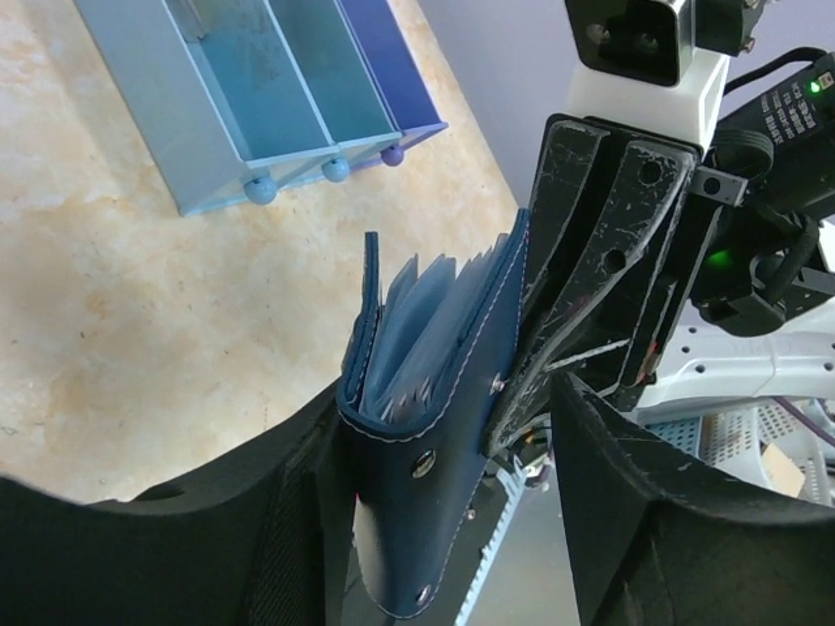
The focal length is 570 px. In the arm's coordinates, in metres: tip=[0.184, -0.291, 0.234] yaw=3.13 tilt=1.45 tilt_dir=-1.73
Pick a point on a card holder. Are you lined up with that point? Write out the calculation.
Card holder: pixel (442, 329)
Where the gripper would land, going straight down: (458, 386)
Offset right in the image ~ -0.022 m
Offset up in the image ~ 0.004 m
Image right, in the arm's axes = (cos(yaw), sin(yaw)) = (cos(3.13), sin(3.13)) = (-1.000, 0.012)
Image up, in the arm's axes = (-sin(yaw), cos(yaw)) = (-0.012, -1.000)
Move = offset right * image right + offset up * image up = -0.022 * (-1.000, 0.012) + 0.004 * (-0.012, -1.000) = (0.022, -0.004) m
Goal = tip + move = (0.184, -0.291) + (0.022, -0.004) = (0.206, -0.295) m
Distance to move = sqrt(0.022**2 + (-0.004)**2) = 0.022 m
Lined up (within 0.02 m)? 0.022 >= 0.02, so no
